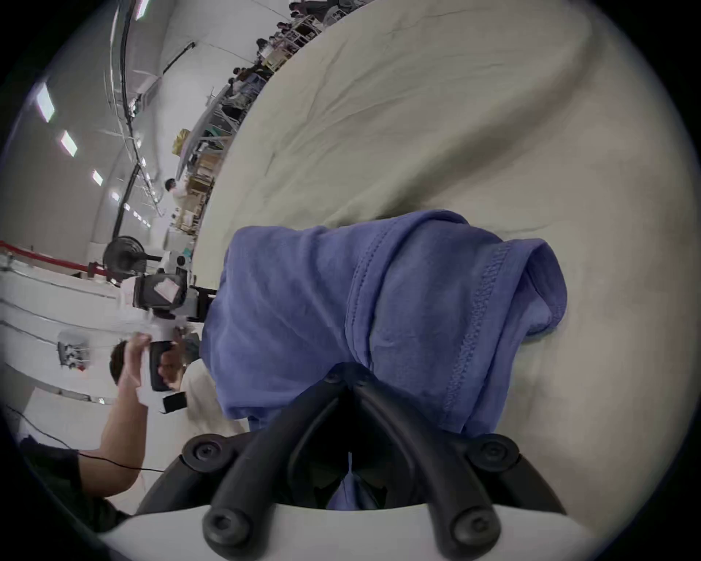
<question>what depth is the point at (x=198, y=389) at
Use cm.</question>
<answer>approx. 29.7 centimetres</answer>
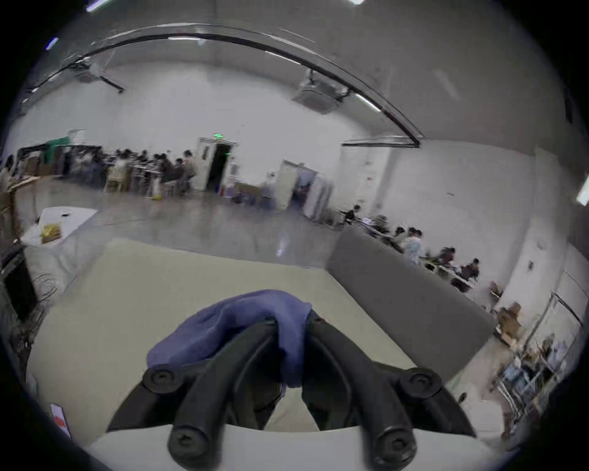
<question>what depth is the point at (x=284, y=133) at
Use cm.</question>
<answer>approx. 644.5 centimetres</answer>
